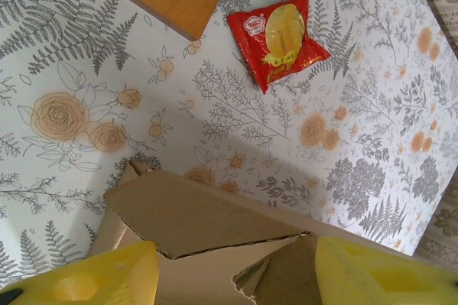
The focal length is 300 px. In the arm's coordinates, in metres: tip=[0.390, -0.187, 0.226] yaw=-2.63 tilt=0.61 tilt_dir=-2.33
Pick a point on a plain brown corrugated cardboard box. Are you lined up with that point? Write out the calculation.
Plain brown corrugated cardboard box: at (193, 289)
Where the gripper would land if lowered vertically: (104, 131)
Gap right in the picture ~ 0.072 m
Gap up in the picture ~ -0.201 m
Picture right, in the arm's axes = (cos(yaw), sin(yaw)) = (cos(-2.63), sin(-2.63)) = (-0.872, -0.490)
Picture up, in the arm's axes = (-sin(yaw), cos(yaw)) = (0.490, -0.872)
Move = gap right * picture right + gap up * picture up = 0.072 * (-0.872, -0.490) + (-0.201) * (0.490, -0.872) = (-0.161, 0.140) m
New position = tip + move = (0.390, -0.187) + (-0.161, 0.140) = (0.229, -0.047) m
Length of the move = sqrt((-0.161)**2 + 0.140**2) = 0.213 m
Lined up (within 0.02 m)? 0.213 >= 0.02, so no
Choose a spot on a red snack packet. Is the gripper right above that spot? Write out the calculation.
Red snack packet: at (277, 47)
Where the gripper would land if lowered vertically: (104, 131)
Gap right in the picture ~ 0.169 m
Gap up in the picture ~ 0.069 m
Picture right, in the arm's axes = (cos(yaw), sin(yaw)) = (cos(-2.63), sin(-2.63)) = (-0.872, -0.490)
Picture up, in the arm's axes = (-sin(yaw), cos(yaw)) = (0.490, -0.872)
Move = gap right * picture right + gap up * picture up = 0.169 * (-0.872, -0.490) + 0.069 * (0.490, -0.872) = (-0.114, -0.143) m
New position = tip + move = (0.390, -0.187) + (-0.114, -0.143) = (0.276, -0.330) m
Length of the move = sqrt((-0.114)**2 + (-0.143)**2) = 0.183 m
Lined up (within 0.02 m)? 0.183 >= 0.02, so no
